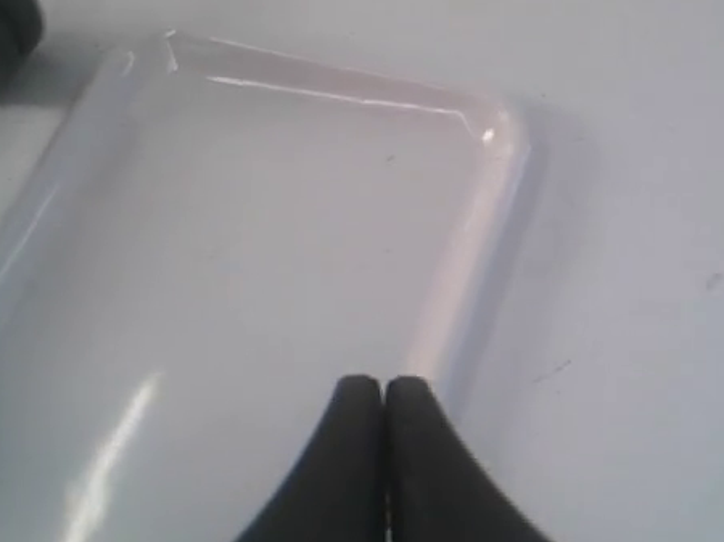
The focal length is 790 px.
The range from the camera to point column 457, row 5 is 36.4 cm.
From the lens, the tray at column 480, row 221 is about 30.9 cm away.
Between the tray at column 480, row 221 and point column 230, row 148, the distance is 11.4 cm.
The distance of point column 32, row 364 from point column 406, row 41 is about 20.9 cm.
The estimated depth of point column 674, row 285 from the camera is 28.5 cm.
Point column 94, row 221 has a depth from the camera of 33.8 cm.
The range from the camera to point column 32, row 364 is 31.3 cm.
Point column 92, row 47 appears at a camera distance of 38.6 cm.
